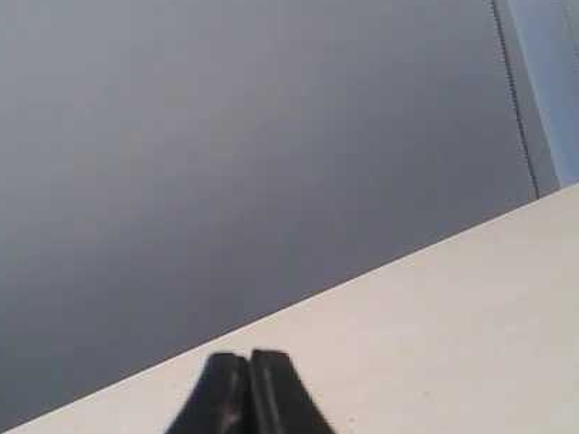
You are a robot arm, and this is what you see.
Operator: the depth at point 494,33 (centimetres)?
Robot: 98.4 cm
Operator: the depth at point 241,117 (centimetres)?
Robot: 94.2 cm
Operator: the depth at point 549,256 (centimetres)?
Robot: 61.4 cm
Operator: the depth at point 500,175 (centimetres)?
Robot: 104.4 cm
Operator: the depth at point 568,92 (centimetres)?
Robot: 101.0 cm
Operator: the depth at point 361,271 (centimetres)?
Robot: 103.6 cm
